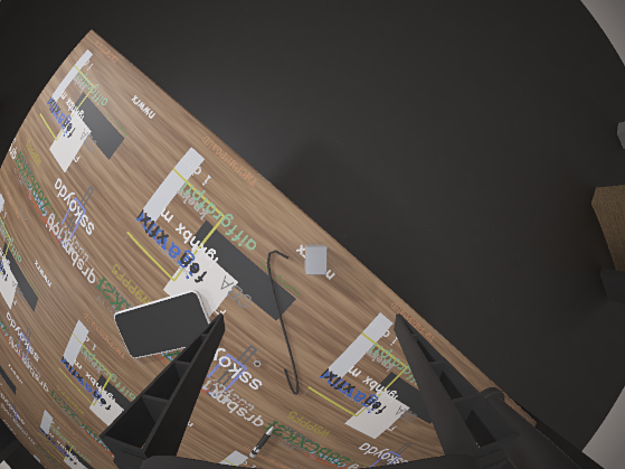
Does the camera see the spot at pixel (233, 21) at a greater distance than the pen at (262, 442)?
Yes.
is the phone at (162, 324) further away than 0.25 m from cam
Yes.
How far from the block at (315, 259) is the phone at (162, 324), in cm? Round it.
24 cm.
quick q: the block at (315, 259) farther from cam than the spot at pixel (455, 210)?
No.
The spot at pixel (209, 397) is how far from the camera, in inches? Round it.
14 in.
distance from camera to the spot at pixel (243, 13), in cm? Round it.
102 cm.
